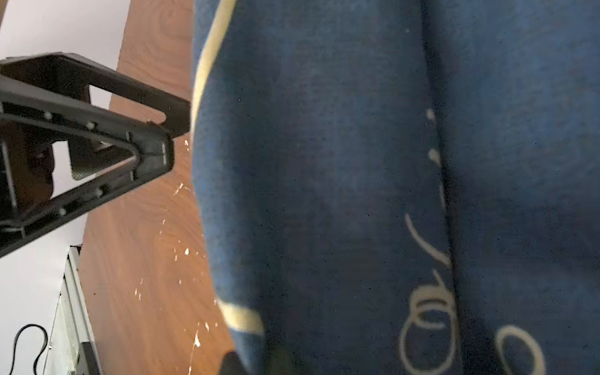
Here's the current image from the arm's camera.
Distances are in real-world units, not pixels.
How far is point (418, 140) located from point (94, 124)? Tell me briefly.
That's roughly 11.6 centimeters.
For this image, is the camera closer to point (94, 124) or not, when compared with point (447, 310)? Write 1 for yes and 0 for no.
0
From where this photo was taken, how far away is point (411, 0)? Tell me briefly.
It's about 12.9 centimeters away.
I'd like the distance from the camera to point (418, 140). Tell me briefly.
Depth: 12.4 centimeters.
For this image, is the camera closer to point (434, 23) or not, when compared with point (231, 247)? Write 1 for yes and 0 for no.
0
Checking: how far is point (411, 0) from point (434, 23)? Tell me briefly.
Roughly 1.1 centimeters in a straight line.
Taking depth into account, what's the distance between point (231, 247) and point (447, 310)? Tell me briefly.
Looks like 5.9 centimeters.
